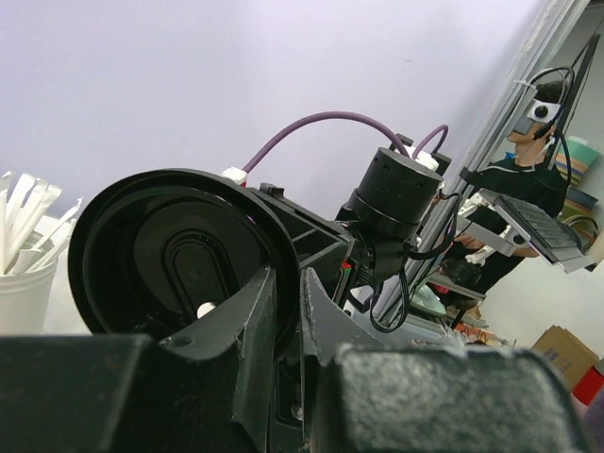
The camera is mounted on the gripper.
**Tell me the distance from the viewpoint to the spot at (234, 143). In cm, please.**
75.4

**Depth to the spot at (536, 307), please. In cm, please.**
252.0

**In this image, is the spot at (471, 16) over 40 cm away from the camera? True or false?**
true

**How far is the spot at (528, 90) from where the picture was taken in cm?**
71.8

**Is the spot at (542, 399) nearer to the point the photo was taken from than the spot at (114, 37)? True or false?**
true

